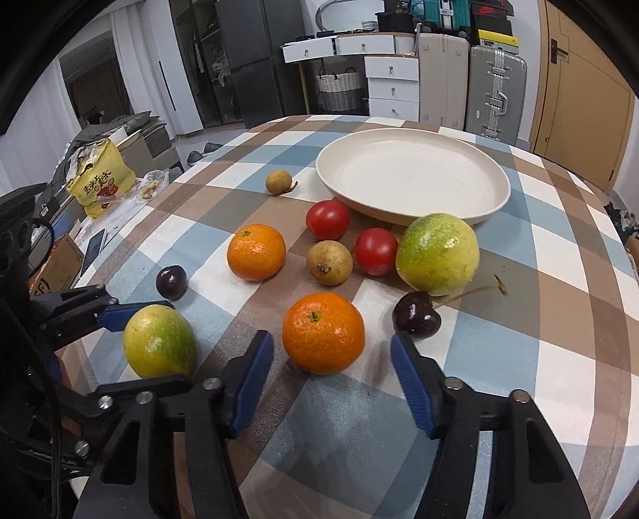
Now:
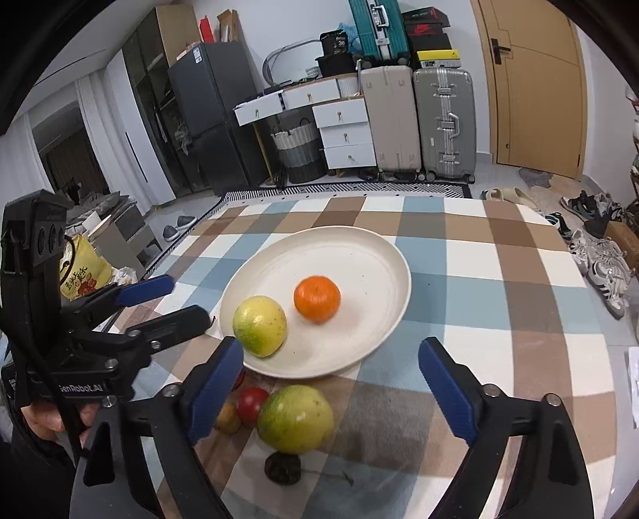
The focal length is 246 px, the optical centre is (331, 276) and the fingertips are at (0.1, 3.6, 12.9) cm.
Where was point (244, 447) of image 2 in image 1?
[353, 299]
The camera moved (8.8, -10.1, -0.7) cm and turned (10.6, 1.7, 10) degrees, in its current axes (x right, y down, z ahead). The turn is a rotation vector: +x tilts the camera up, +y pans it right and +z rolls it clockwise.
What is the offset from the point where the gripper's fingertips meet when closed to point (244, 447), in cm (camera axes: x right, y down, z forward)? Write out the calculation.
In image 1: (353, 299)
Lens distortion: too large to triangulate
Depth by eye ≈ 16.5 cm
Right of the camera ≈ -7.6 cm
Down from the camera ≈ 14.9 cm
Offset = (right, down, depth) − fingertips = (-7.6, 14.9, 16.5) − (0.1, 3.6, 12.9) = (-7.7, 11.3, 3.6) cm
Is that point where the fingertips would close? no
